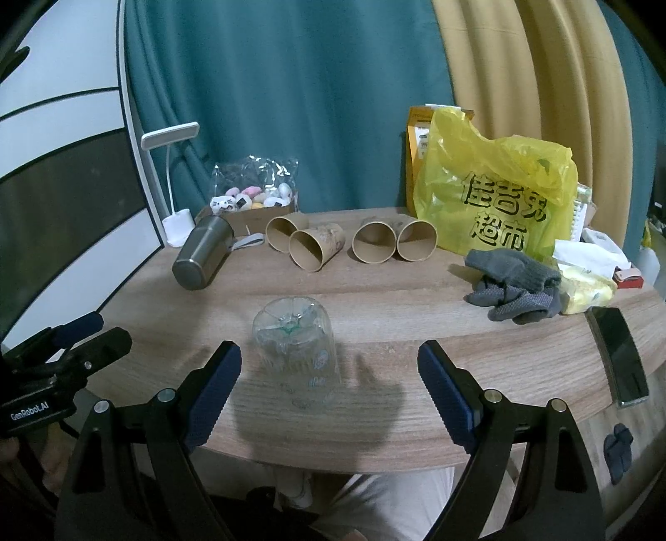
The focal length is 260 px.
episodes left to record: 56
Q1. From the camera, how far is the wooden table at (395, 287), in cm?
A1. Roughly 36.2 centimeters.

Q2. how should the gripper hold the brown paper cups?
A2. Gently, so they don't get crushed.

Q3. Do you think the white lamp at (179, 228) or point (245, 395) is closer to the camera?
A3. Point (245, 395) is nearer.

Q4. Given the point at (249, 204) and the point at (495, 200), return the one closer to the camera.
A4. Pretty sure it's the point at (495, 200).

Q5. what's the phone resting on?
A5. The phone is lying on the wooden table, near its right edge.

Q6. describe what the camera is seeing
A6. A wooden table in front of teal and beige curtains holds a clear container, brown paper cups, a dark tumbler, a white lamp, a yellow bag, grey gloves or socks and a phone, with black gripper jaws in the foreground.

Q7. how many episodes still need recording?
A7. 56 episodes

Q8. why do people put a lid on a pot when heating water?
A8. A lid traps heat and steam, so the water boils faster and uses less energy.

